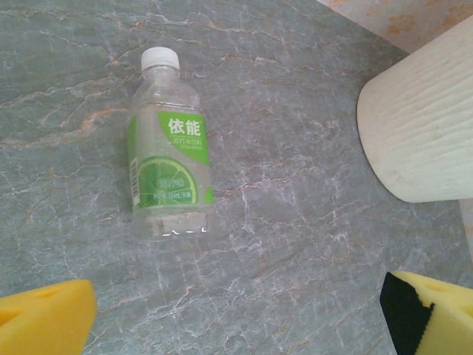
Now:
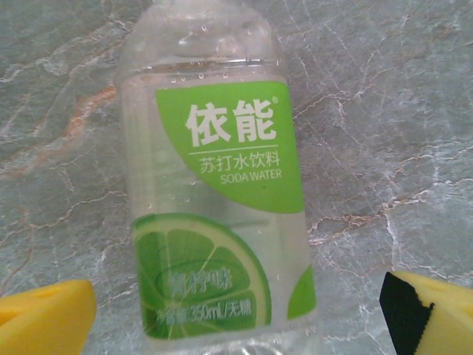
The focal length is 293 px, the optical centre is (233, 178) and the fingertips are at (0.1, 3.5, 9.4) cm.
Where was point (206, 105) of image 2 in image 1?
[176, 119]
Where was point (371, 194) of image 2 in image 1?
[235, 180]
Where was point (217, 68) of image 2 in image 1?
[180, 107]
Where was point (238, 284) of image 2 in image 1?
[186, 185]
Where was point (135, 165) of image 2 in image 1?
[146, 137]
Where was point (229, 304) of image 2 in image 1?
[182, 193]
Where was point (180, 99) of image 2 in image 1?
[166, 115]
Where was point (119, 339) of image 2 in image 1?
[102, 244]
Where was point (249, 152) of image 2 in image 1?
[191, 138]
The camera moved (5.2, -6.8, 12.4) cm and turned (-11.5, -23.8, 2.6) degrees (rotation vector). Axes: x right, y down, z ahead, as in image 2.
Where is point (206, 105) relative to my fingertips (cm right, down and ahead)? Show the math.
Same point in image 1: (176, 119)
Lens distortion: small
Without the rotation = (176, 119) rotated by (11.5, 23.8, -2.6) degrees = (296, 53)
Parallax in x = 296 - 206 = 90 px
Pixels from centre = 296 - 233 = 63 px
Depth = (focal length * move right - pixels from centre * move ahead) / parallax = (293 * 5.2 - 63 * 12.4) / 90 = (1523.6 - 781.2) / 90 = 742.4 / 90 = 8.2 cm
Right of the camera = (x - centre x) * depth / focal length = (206 - 233) * 8.2 / 293 = -0.8 cm
Down from the camera = (y - centre y) * depth / focal length = (105 - 178) * 8.2 / 293 = -2.0 cm
Offset = (right, down, depth) - fingertips = (-0.8, -2.0, 8.2) - (0.1, 3.5, 9.4) = (-0.9, -5.5, -1.2) cm
If I closed now, would that point be between the fingertips? no
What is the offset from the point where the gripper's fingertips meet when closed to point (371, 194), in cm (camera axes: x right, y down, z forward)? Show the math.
Same point in image 1: (235, 180)
Lens distortion: small
Without the rotation = (235, 180) rotated by (11.5, 23.8, -2.6) degrees = (365, 114)
Parallax in y = 114 - 194 = -80 px
Pixels from centre = 114 - 178 = -64 px
Depth = (focal length * move down - pixels from centre * move ahead) / parallax = (293 * (-6.8) - (-64) * 12.4) / (-80) = (-1992.4 - (-793.6)) / (-80) = -1198.8 / (-80) = 15.0 cm
Right of the camera = (x - centre x) * depth / focal length = (371 - 233) * 15.0 / 293 = 7.1 cm
Down from the camera = (y - centre y) * depth / focal length = (194 - 178) * 15.0 / 293 = 0.8 cm
Offset = (right, down, depth) - fingertips = (7.1, 0.8, 15.0) - (0.1, 3.5, 9.4) = (7.0, -2.7, 5.6) cm
If I closed now, would that point be between the fingertips? no
